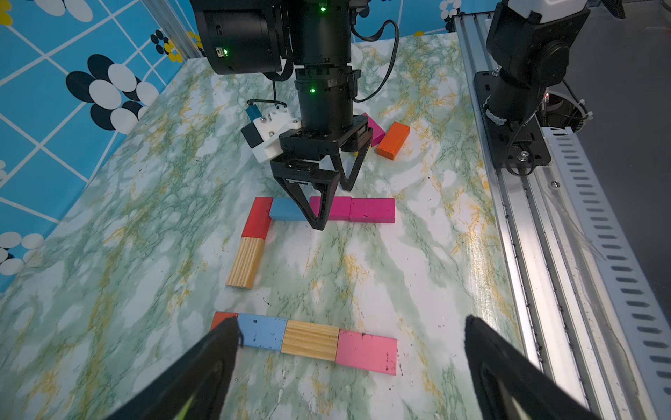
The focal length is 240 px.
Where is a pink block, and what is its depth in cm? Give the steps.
Location: (367, 352)
Opposite edges: (337, 347), (396, 357)
Size in pixels = √((396 − 337)² + (357 − 347)²) = 60 px
True size ≈ 5.9 cm
Depth = focal length × true size / size in pixels = 240 × 5.9 / 60 = 23.6 cm
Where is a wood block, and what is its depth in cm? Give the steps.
Location: (397, 134)
Opposite edges: (383, 156), (402, 124)
Size in pixels = √((402 − 383)² + (156 − 124)²) = 37 px
True size ≈ 6.2 cm
Depth = focal length × true size / size in pixels = 240 × 6.2 / 37 = 40.2 cm
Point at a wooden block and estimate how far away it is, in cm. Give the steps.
Location: (311, 340)
Opposite edges: (284, 335), (337, 344)
Size in pixels = √((337 − 284)² + (344 − 335)²) = 54 px
True size ≈ 5.8 cm
Depth = focal length × true size / size in pixels = 240 × 5.8 / 54 = 25.8 cm
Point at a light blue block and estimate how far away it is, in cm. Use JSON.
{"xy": [262, 330], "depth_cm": 25.9}
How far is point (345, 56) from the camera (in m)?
0.217
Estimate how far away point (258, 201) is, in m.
0.349
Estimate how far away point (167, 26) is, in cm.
63.0
